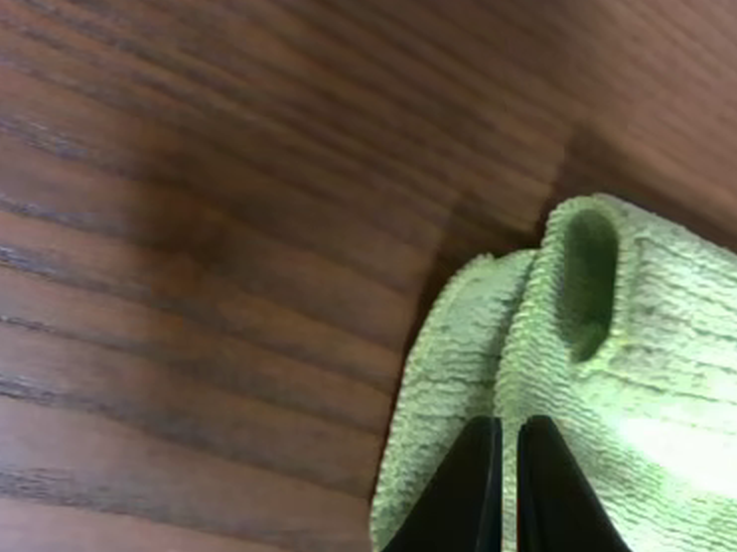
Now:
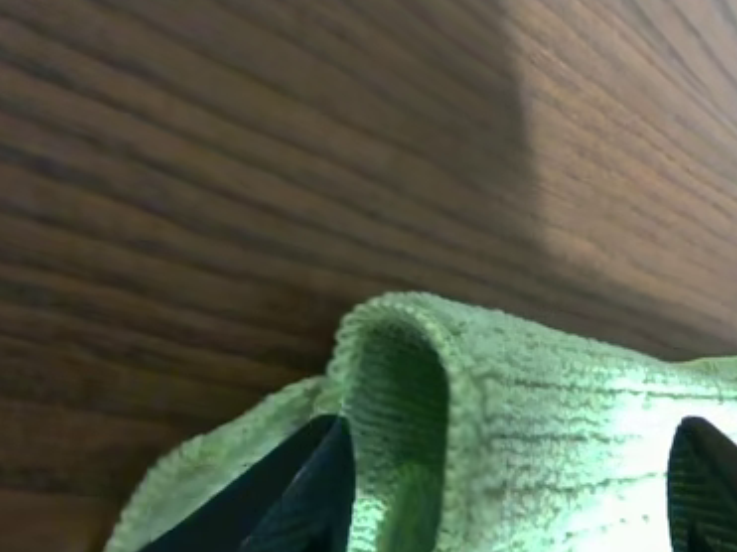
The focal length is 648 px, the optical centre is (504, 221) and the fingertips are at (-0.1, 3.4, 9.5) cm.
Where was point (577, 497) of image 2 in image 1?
[706, 338]
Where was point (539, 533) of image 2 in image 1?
[677, 348]
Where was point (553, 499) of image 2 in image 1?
[687, 331]
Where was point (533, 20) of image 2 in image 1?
[684, 20]
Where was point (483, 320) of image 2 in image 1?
[646, 214]
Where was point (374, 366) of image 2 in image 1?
[573, 247]
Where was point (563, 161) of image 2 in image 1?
[707, 126]
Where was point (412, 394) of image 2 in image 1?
[596, 272]
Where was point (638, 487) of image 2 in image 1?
out of view
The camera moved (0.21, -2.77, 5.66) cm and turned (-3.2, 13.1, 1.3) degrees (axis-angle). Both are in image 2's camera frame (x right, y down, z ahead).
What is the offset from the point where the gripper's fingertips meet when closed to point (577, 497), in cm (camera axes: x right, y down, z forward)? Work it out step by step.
Same point in image 1: (706, 338)
Lens distortion: small
Corrected for the turn = (706, 338) rotated by (3.2, -13.1, -1.3) degrees = (553, 294)
Parallax in y = 294 - 497 = -203 px
Pixels from centre = 294 - 221 = 73 px
Depth = (focal length × move down - pixels from centre × move ahead) / parallax = (648 × (-2.77) - 73 × 5.66) / (-203) = (-1794.96 - 413.18) / (-203) = -2208.14 / (-203) = 10.9 cm
Right of the camera = (x - centre x) × depth / focal length = (577 - 504) × 10.9 / 648 = 1.2 cm
Down from the camera = (y - centre y) × depth / focal length = (497 - 221) × 10.9 / 648 = 4.6 cm
Offset = (right, down, depth) - fingertips = (1.2, 4.6, 10.9) - (-0.1, 3.4, 9.5) = (1.3, 1.2, 1.4) cm
Between the fingers? maybe
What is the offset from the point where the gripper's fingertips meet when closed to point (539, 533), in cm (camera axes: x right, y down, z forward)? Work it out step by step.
Same point in image 1: (677, 348)
Lens distortion: small
Corrected for the turn = (677, 348) rotated by (3.2, -13.1, -1.3) degrees = (526, 305)
Parallax in y = 305 - 533 = -228 px
Pixels from centre = 305 - 221 = 84 px
Depth = (focal length × move down - pixels from centre × move ahead) / parallax = (648 × (-2.77) - 84 × 5.66) / (-228) = (-1794.96 - 475.44) / (-228) = -2270.4 / (-228) = 10.0 cm
Right of the camera = (x - centre x) × depth / focal length = (539 - 504) × 10.0 / 648 = 0.5 cm
Down from the camera = (y - centre y) × depth / focal length = (533 - 221) × 10.0 / 648 = 4.8 cm
Offset = (right, down, depth) - fingertips = (0.5, 4.8, 10.0) - (-0.1, 3.4, 9.5) = (0.6, 1.4, 0.5) cm
Between the fingers? maybe
